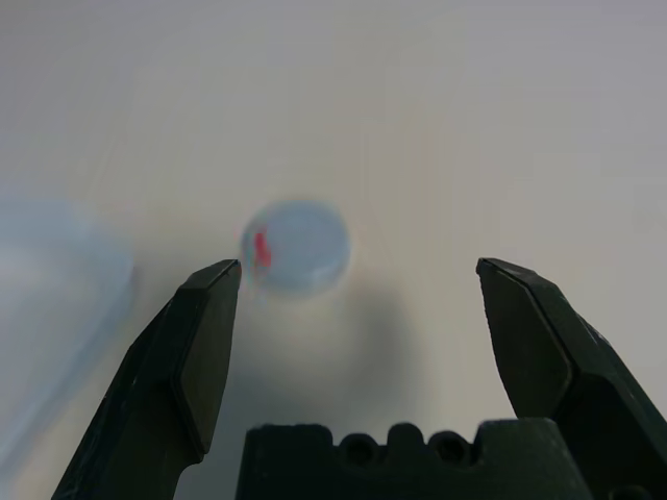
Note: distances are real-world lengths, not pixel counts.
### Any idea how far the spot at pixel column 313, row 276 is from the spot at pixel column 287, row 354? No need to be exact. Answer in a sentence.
The spot at pixel column 287, row 354 lies at a distance from the spot at pixel column 313, row 276 of about 4cm.

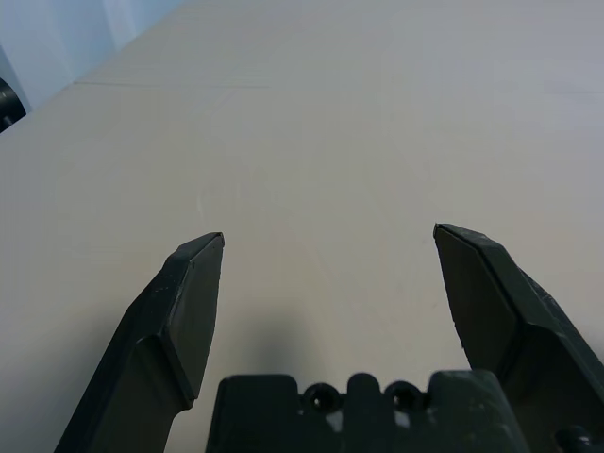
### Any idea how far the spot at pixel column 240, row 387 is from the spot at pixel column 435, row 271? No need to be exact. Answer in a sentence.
The spot at pixel column 435, row 271 lies at a distance from the spot at pixel column 240, row 387 of about 17cm.

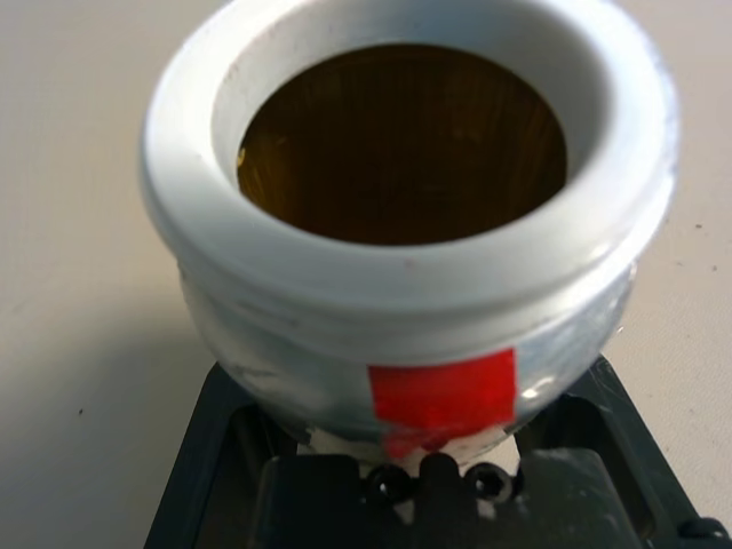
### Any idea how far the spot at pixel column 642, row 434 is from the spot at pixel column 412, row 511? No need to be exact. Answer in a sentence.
The spot at pixel column 412, row 511 lies at a distance from the spot at pixel column 642, row 434 of about 4cm.

